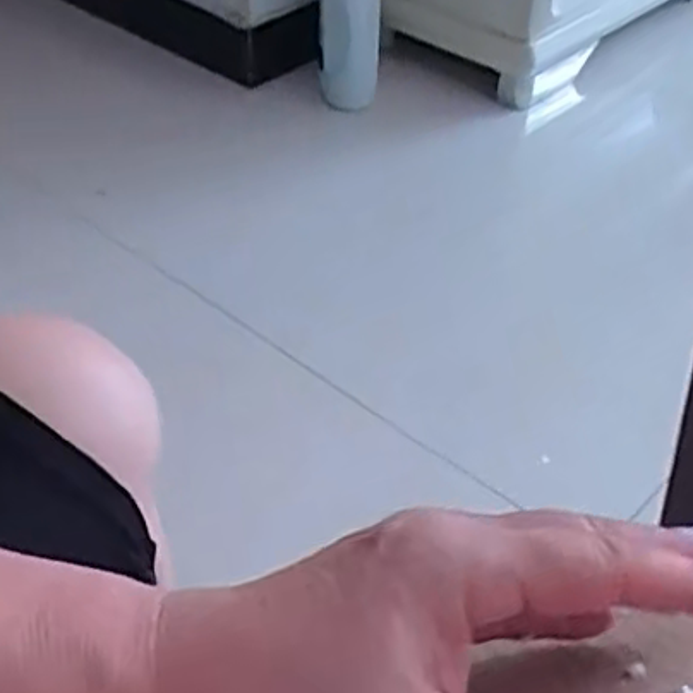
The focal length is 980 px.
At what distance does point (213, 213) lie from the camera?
1359 mm

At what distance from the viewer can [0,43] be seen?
4.644ft

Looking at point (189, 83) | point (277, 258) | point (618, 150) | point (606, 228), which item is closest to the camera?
point (189, 83)

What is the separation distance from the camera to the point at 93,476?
1.078 ft

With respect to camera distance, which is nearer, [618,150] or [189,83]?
[189,83]

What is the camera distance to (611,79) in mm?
1452

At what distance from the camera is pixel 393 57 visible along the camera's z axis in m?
1.310

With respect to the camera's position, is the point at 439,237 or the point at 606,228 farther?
the point at 606,228

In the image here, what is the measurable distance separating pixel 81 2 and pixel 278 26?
380mm

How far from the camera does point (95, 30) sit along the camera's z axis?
1.323 metres

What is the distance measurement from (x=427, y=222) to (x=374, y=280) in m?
0.128

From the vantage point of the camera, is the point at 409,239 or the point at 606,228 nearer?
the point at 409,239

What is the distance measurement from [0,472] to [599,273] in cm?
181.1

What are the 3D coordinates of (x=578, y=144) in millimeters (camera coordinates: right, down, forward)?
(356, -310, 1533)

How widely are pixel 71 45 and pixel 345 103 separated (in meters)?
0.387

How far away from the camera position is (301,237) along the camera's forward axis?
1.414 meters

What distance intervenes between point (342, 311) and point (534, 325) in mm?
567

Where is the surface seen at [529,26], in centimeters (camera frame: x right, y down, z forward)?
(25.2, -44.2, 137.3)

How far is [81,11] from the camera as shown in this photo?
139.3cm

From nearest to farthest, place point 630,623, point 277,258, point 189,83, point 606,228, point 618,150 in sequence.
point 630,623, point 189,83, point 277,258, point 618,150, point 606,228

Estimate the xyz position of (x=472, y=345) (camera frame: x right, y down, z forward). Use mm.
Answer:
(215, -2, 1693)

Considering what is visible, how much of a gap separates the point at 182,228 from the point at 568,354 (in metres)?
1.050

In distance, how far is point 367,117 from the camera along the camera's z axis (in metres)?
1.319
